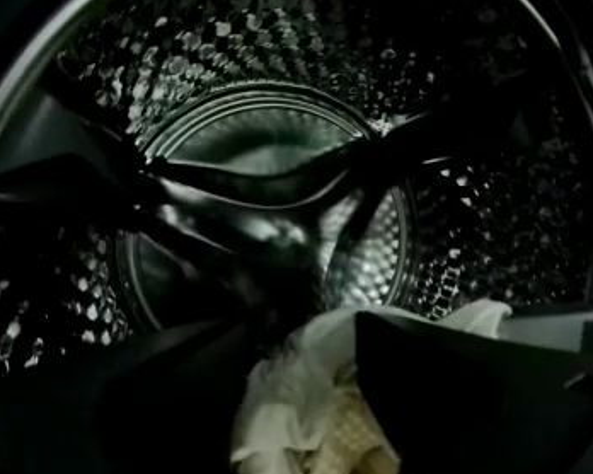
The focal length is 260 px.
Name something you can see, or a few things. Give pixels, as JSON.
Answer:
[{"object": "perforated steel drum", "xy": [261, 89]}]

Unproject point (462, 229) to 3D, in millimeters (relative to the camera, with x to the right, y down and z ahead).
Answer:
(269, -4, 377)

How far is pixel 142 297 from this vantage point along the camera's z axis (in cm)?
34.7

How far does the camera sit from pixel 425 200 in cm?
44.1

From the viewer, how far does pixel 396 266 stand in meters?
0.480

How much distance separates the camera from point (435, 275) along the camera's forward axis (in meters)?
0.431

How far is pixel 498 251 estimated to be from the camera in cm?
31.8

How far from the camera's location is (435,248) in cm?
43.4

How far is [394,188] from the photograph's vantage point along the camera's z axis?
0.463 metres

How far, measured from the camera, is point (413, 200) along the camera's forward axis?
46.2 cm
